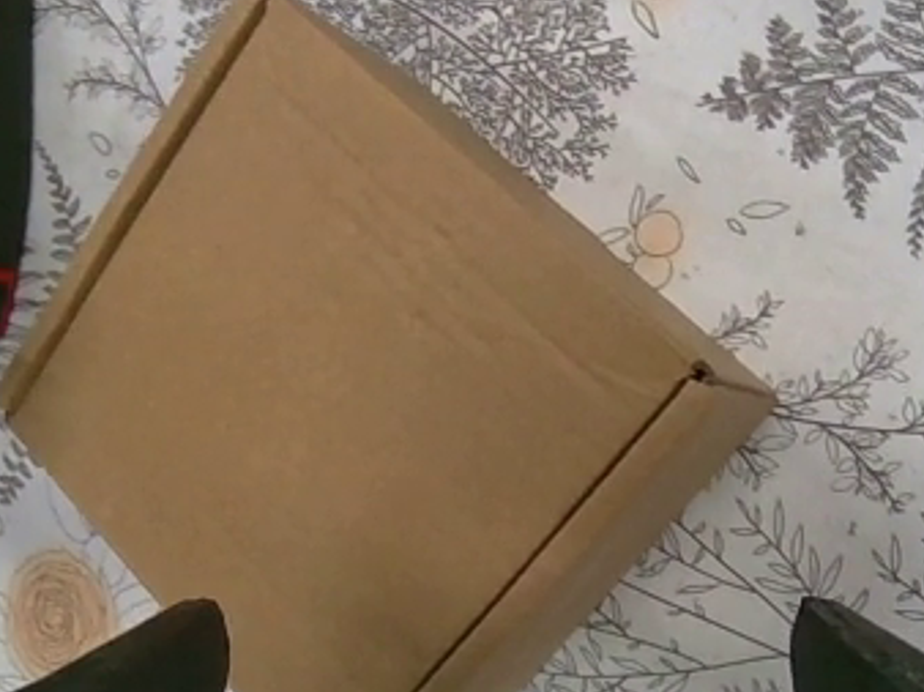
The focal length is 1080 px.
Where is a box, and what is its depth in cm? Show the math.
Pixel: (356, 395)
Edge pixels: (162, 599), (527, 178)
Size in the image = √((527 − 162)² + (599 − 178)²) = 557 px
Real size ≈ 10.2 cm
Distance = focal length × real size ÷ size in the image = 1080 × 10.2 ÷ 557 = 19.8 cm
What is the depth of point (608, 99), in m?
0.226
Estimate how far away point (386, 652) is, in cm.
18.4
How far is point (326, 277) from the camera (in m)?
0.186
